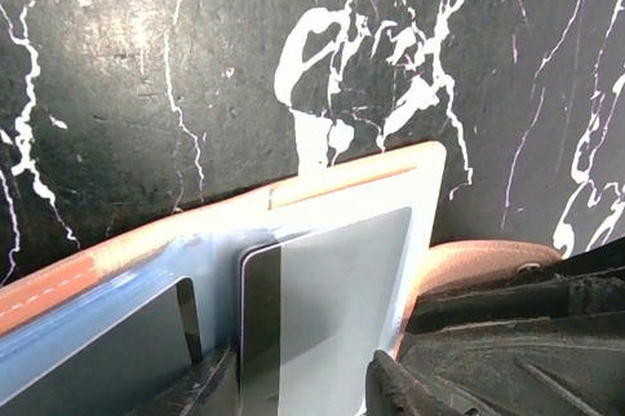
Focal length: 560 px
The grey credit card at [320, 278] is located 0.9 inches from the end effector's fingertips.
